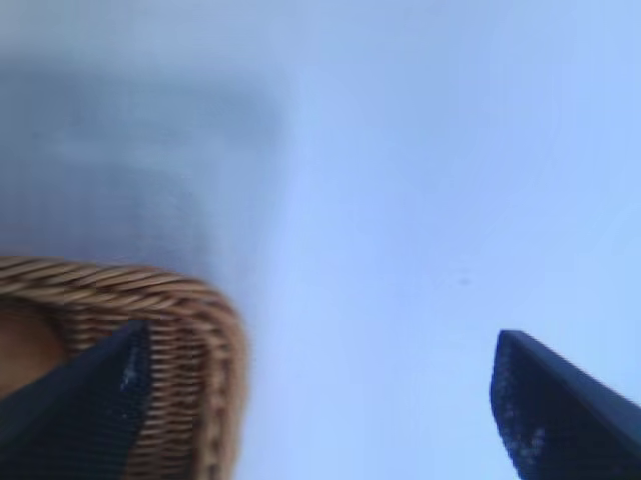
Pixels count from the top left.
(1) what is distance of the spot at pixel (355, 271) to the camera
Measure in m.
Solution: 0.286 meters
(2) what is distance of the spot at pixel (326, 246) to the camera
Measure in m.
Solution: 0.285 meters
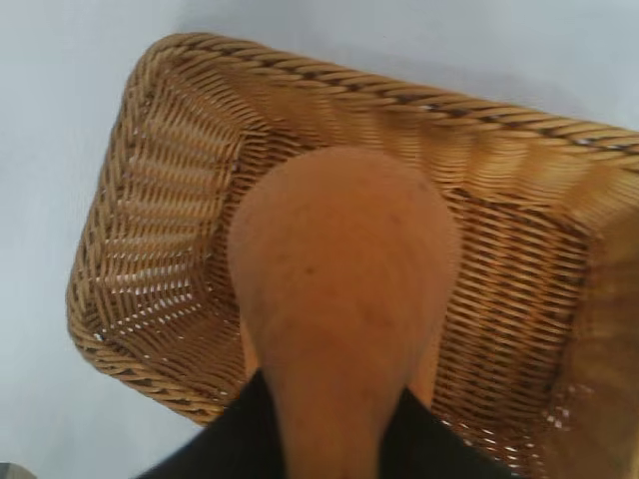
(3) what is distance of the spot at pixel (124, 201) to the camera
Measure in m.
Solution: 0.267 meters
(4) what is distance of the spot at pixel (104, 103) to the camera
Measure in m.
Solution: 0.363 meters
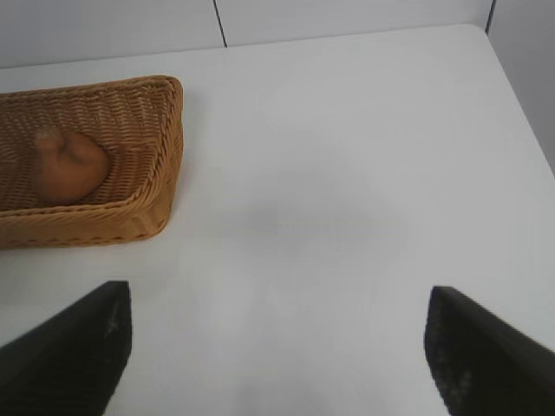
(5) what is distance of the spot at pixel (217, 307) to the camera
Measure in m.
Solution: 0.384 meters
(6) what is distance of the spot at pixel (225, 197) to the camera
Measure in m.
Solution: 0.471 meters
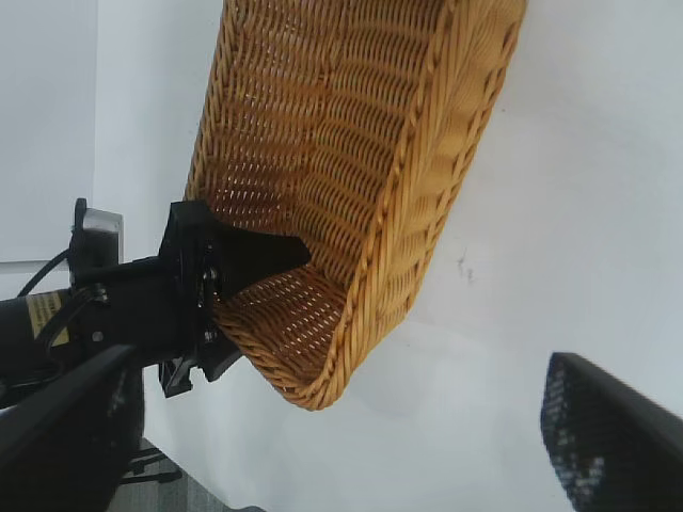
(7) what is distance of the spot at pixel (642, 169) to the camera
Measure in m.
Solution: 0.246 meters
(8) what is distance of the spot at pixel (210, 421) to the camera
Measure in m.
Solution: 0.492 meters
